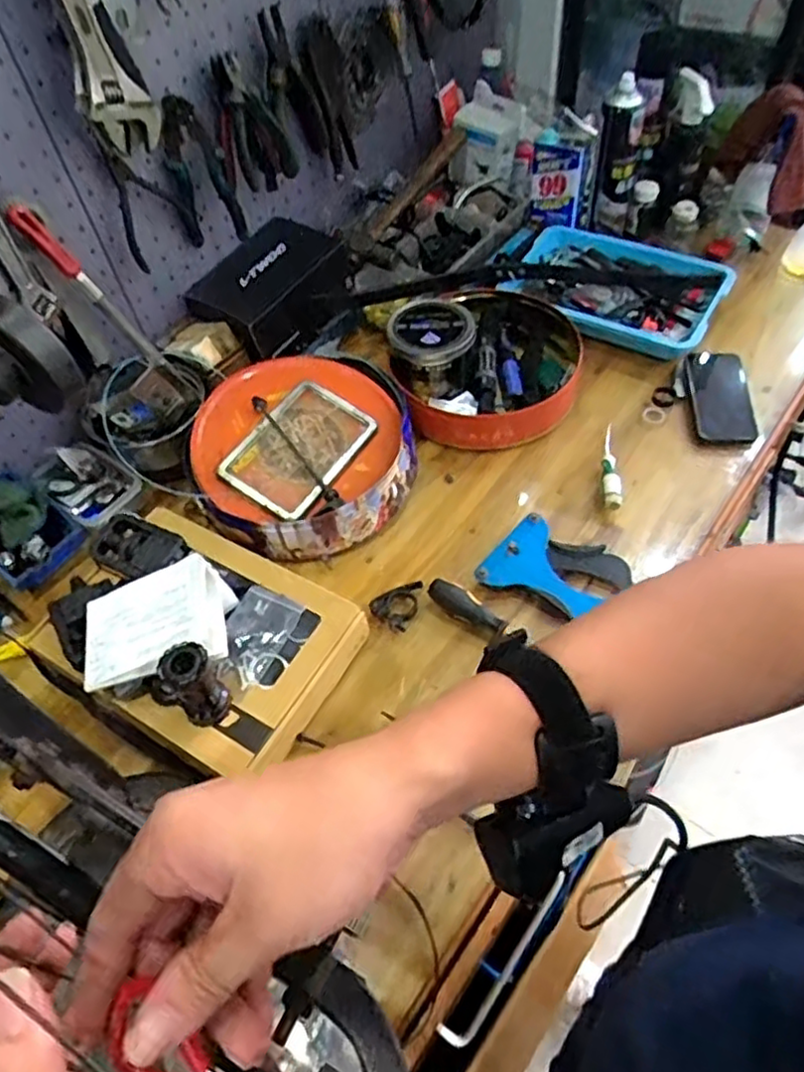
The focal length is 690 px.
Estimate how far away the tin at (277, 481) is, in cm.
88.0
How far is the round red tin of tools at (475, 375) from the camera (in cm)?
98.4
